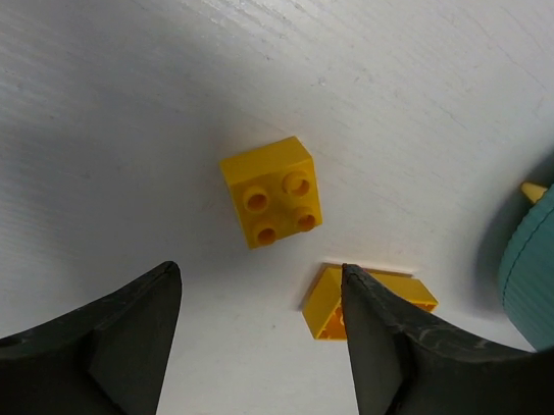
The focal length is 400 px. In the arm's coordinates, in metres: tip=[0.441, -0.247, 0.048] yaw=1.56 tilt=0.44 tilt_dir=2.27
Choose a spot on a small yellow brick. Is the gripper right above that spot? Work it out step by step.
Small yellow brick: at (269, 191)
Spot straight below the gripper: (238, 228)
Offset right in the picture ≈ 0.008 m
Offset up in the picture ≈ 0.027 m
Picture right, in the arm's axes = (cos(yaw), sin(yaw)) = (cos(1.56), sin(1.56)) = (0.011, 1.000)
Picture up, in the arm's axes = (-sin(yaw), cos(yaw)) = (-1.000, 0.011)
Move = offset right × picture right + offset up × picture up = 0.008 × (0.011, 1.000) + 0.027 × (-1.000, 0.011) = (-0.027, 0.008) m
Target = tip + move = (0.441, -0.247) + (-0.027, 0.008) = (0.414, -0.239) m
Length of the move = √((-0.027)² + 0.008²) = 0.028 m
Lined up (within 0.02 m)? 0.028 ≥ 0.02, so no
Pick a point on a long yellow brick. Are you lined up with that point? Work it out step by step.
Long yellow brick: at (324, 306)
Spot straight below the gripper: (238, 228)
Offset right in the picture ≈ 0.035 m
Offset up in the picture ≈ -0.043 m
Picture right, in the arm's axes = (cos(yaw), sin(yaw)) = (cos(1.56), sin(1.56)) = (0.011, 1.000)
Picture up, in the arm's axes = (-sin(yaw), cos(yaw)) = (-1.000, 0.011)
Move = offset right × picture right + offset up × picture up = 0.035 × (0.011, 1.000) + (-0.043) × (-1.000, 0.011) = (0.043, 0.035) m
Target = tip + move = (0.441, -0.247) + (0.043, 0.035) = (0.484, -0.212) m
Length of the move = √(0.043² + 0.035²) = 0.055 m
Lined up (within 0.02 m)? 0.055 ≥ 0.02, so no
